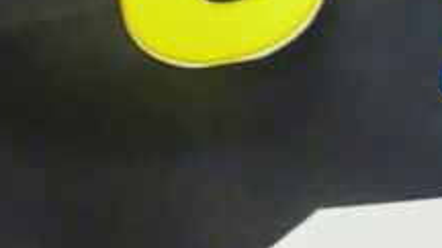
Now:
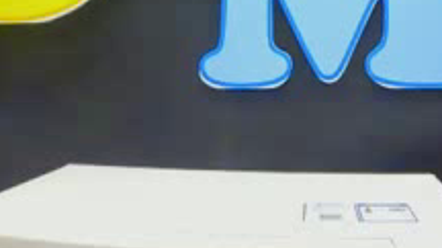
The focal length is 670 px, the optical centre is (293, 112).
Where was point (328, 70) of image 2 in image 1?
out of view
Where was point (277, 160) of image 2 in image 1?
out of view
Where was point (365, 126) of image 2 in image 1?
out of view
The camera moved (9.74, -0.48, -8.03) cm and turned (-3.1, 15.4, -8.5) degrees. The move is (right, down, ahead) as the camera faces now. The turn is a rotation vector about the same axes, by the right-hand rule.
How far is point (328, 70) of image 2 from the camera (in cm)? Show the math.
In image 1: out of view, so can't triangulate
Estimated depth: about 79.0 cm
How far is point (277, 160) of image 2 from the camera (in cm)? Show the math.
In image 1: out of view, so can't triangulate
Estimated depth: about 80.3 cm
